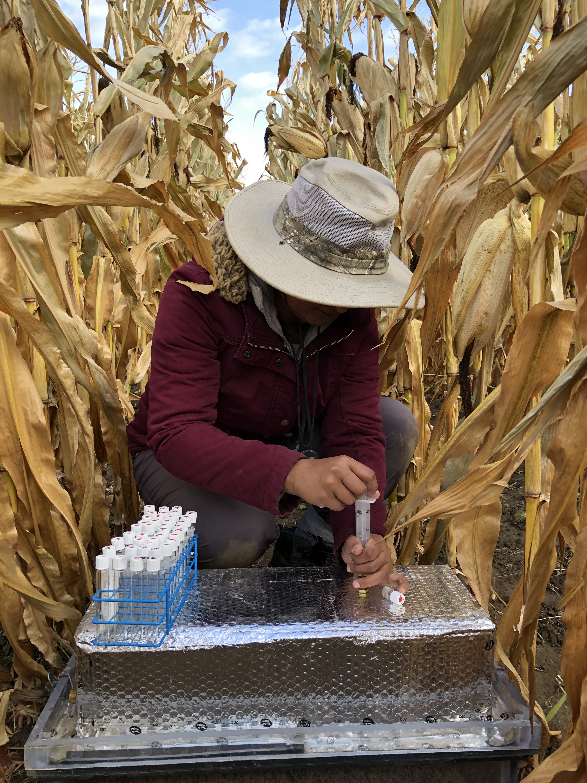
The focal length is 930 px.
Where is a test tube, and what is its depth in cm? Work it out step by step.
Pixel: (153, 596)
Edges: (153, 641), (154, 557)
Span in the image = √((154 - 153)² + (641 - 557)²) = 84 px
Actual span ≈ 12.7 cm
Depth = focal length · actual span / span in the image = 930 · 12.7 / 84 = 140.6 cm
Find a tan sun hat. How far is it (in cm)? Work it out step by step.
Pixel: (322, 236)
Edges: (227, 204), (423, 297)
Span in the image = √((423 - 227)² + (297 - 204)²) = 217 px
Actual span ≈ 35.4 cm
Depth = focal length · actual span / span in the image = 930 · 35.4 / 217 = 151.7 cm
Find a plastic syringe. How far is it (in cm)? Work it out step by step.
Pixel: (363, 525)
Edges: (362, 595), (364, 493)
Span in the image = √((364 - 362)² + (595 - 493)²) = 102 px
Actual span ≈ 17.1 cm
Depth = focal length · actual span / span in the image = 930 · 17.1 / 102 = 155.9 cm
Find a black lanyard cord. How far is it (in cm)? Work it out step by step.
Pixel: (304, 405)
Edges: (300, 323), (304, 450)
Span in the image = √((304 - 300)² + (450 - 323)²) = 127 px
Actual span ≈ 24.8 cm
Depth = focal length · actual span / span in the image = 930 · 24.8 / 127 = 181.6 cm
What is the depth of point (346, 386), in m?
1.842
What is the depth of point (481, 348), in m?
1.640
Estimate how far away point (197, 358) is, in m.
1.660
